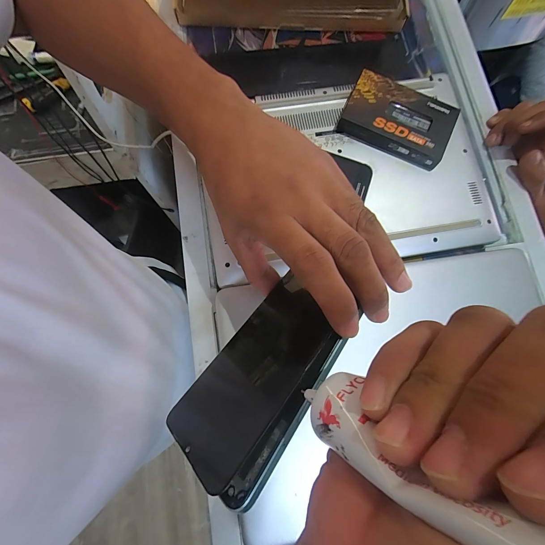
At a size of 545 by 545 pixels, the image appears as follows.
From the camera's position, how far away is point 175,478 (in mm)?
1157

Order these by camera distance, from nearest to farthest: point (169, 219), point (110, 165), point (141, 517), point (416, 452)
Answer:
point (416, 452)
point (110, 165)
point (169, 219)
point (141, 517)

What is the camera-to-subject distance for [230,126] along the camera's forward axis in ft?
0.609

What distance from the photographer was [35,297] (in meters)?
0.165

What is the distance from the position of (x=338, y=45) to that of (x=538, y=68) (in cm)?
96.9

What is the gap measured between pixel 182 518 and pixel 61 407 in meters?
1.372

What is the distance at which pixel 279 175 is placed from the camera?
0.531 feet

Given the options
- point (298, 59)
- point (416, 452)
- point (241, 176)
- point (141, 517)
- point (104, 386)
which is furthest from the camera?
point (141, 517)

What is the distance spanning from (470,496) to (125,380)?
23.3cm

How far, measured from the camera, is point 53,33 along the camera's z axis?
0.218 metres

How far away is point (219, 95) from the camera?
0.191m

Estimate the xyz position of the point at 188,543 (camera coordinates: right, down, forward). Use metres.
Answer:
(-0.341, 1.096, 1.133)

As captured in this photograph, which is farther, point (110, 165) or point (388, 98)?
point (110, 165)

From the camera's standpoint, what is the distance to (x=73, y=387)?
0.582 feet

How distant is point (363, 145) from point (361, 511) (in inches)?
12.68

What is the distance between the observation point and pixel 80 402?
0.180 metres

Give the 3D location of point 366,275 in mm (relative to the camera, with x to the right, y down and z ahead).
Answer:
(50, 2, 150)

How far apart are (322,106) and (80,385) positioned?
1.139 feet

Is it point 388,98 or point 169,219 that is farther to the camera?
point 169,219

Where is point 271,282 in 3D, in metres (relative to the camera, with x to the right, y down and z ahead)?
(-0.001, 0.008, 0.222)

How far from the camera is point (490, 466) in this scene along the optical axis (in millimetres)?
65

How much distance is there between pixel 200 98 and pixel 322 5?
0.284 meters

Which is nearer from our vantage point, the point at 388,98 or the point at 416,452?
the point at 416,452
